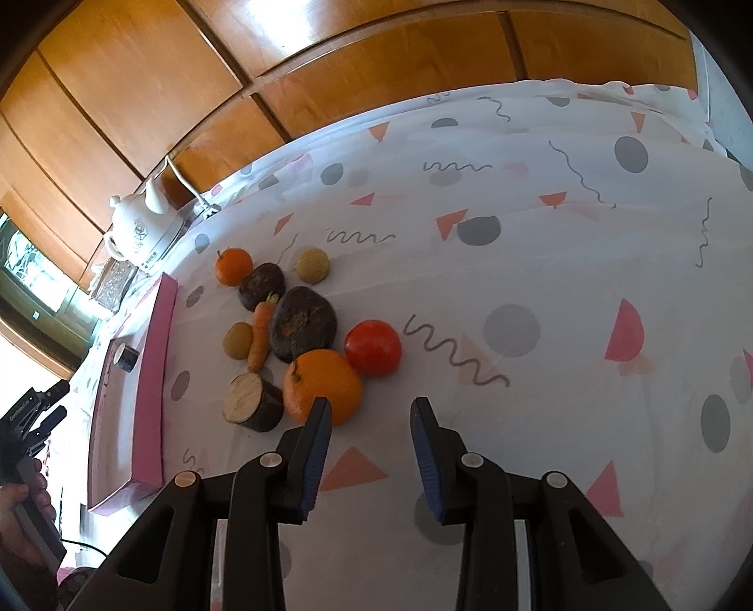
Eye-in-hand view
Does the red tomato located at [372, 342] have a width above 1 cm? Answer in JSON.
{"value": true}
For the red tomato located at [372, 342] to reach the location of the orange located at [315, 374], what distances along the camera's left/right, up/down and forward/back are needed? Measure in centimetres. Count right and up and forward as positive. Answer in JSON.
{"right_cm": -2.6, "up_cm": -1.4, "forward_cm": -1.2}
